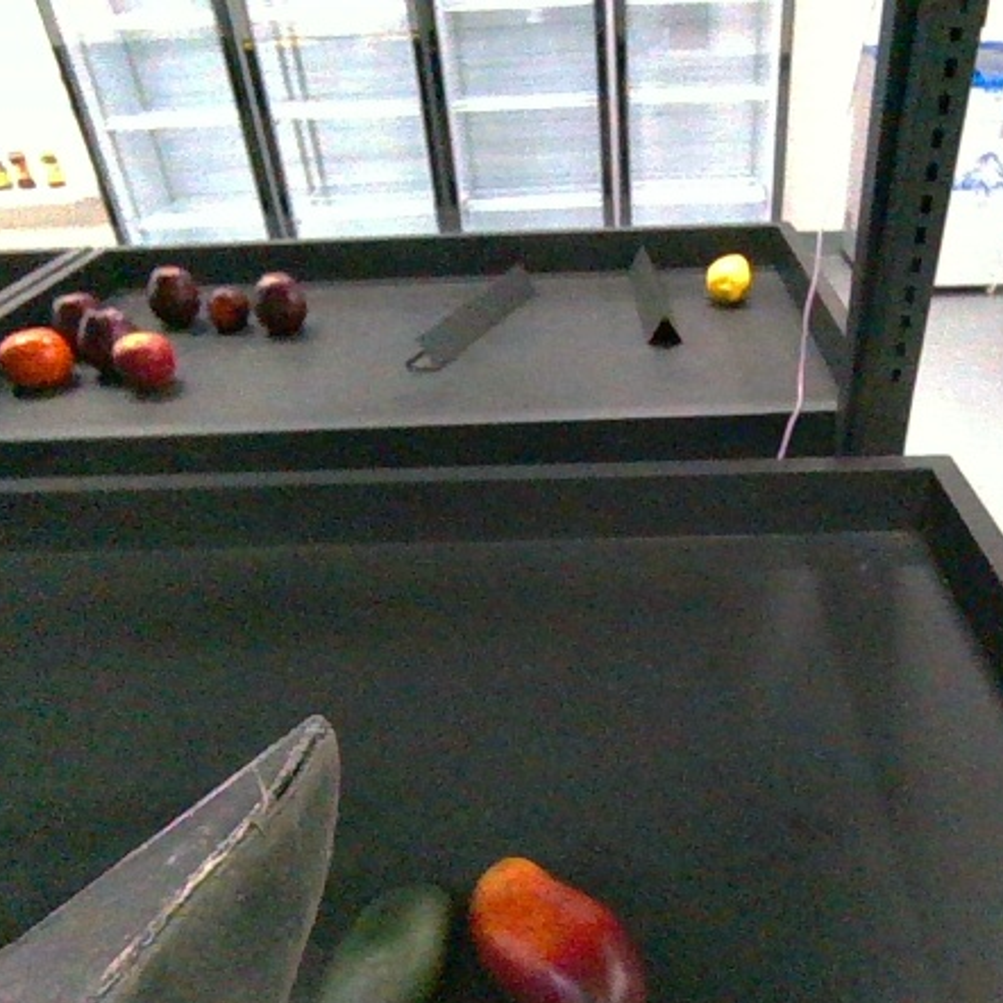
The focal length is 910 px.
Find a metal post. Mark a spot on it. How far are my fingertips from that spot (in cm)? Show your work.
Where the fingertips would meet: pixel (704, 758), depth: about 10.0 cm
Metal post: pixel (929, 35), depth: about 65.5 cm
Ahead = object depth - fingertip depth = 65.5 - 10.0 = 55.5 cm
Right of the fingertips: about 20.8 cm
Down from the fingertips: about -40.3 cm
Straight-line distance = sqrt(ahead^2 + right^2 + down^2) = sqrt(55.5^2 + 20.8^2 + (-40.3)^2) = 71.7 cm
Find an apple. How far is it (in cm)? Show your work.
Position in the image: (146, 364)
Edge pixels: (112, 360), (175, 360)
Span in pixels = 175 - 112 = 63 px
Physical span: about 7.8 cm
Depth = focal length * physical span / span in pixels = 910 * 7.8 / 63 = 112.7 cm
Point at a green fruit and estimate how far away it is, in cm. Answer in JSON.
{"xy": [384, 970], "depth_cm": 45.8}
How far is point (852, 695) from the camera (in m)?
0.691
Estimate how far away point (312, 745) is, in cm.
9.1
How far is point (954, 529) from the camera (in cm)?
78.3
